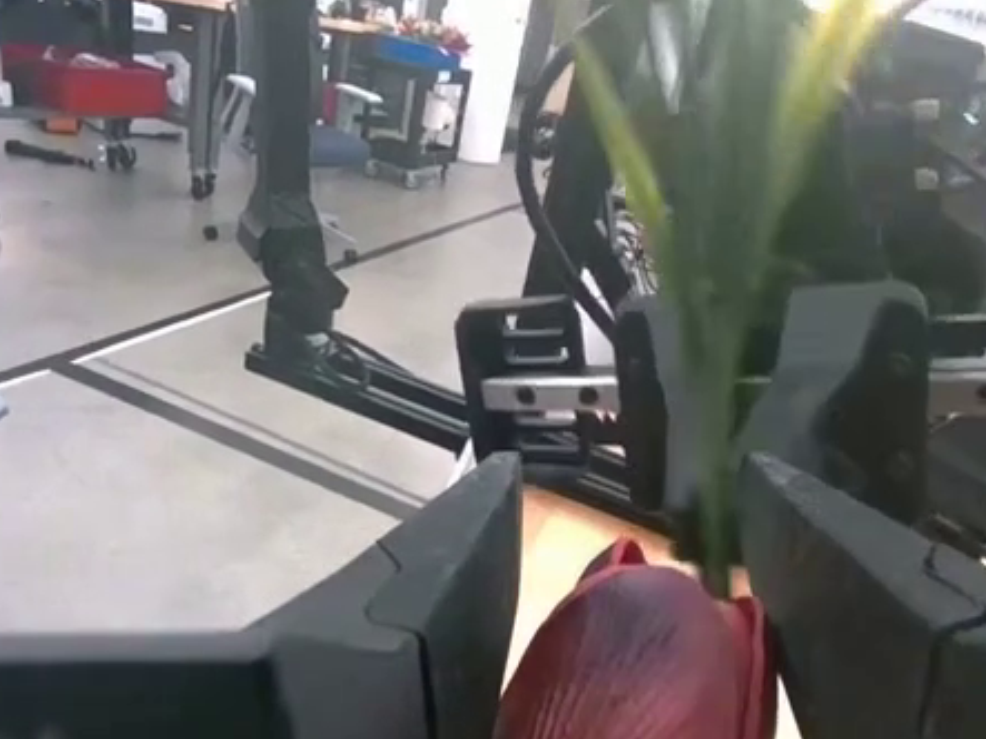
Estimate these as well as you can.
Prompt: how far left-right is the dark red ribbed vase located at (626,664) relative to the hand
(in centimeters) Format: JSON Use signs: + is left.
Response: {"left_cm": 0.4}

